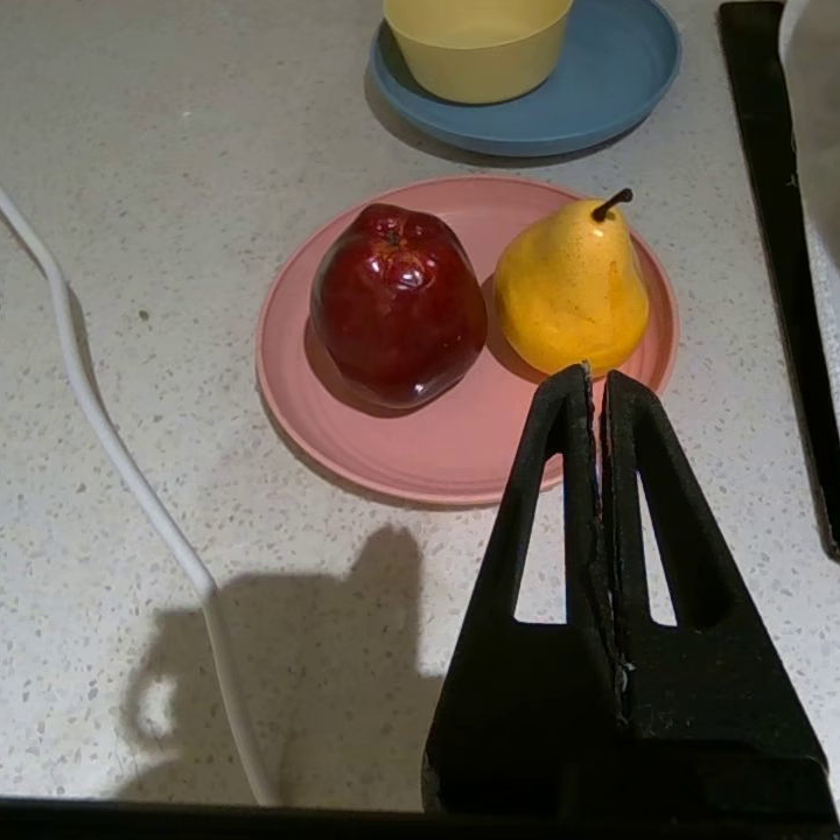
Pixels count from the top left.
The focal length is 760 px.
Input: In the wrist camera image, which vertical direction is the yellow bowl at pixel column 482, row 44 from the dark red apple? Reply with down or up.
Output: Up.
Input: In this wrist-camera image, is the blue-grey plate at pixel column 601, row 91 farther from the camera than the dark red apple or closer to it?
Output: Farther.
Input: The dark red apple is the target. Which way does the blue-grey plate at pixel column 601, row 91 have to move in the image to reach it, right or left?
Output: Left.
